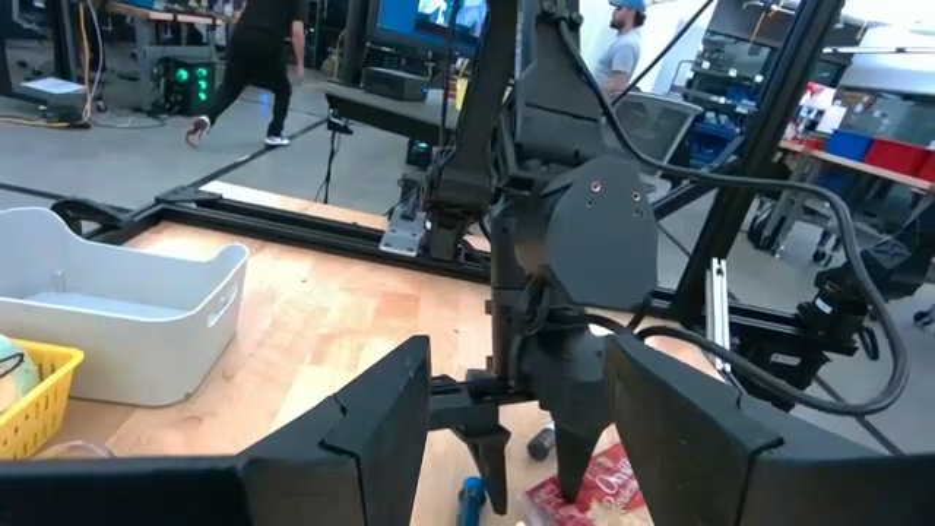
The fingertips would draw level with the yellow basket located at (31, 421) after a forward move of 0.13 m.
The off-center distance of the yellow basket located at (31, 421) from the gripper centerline is 0.26 m to the left.
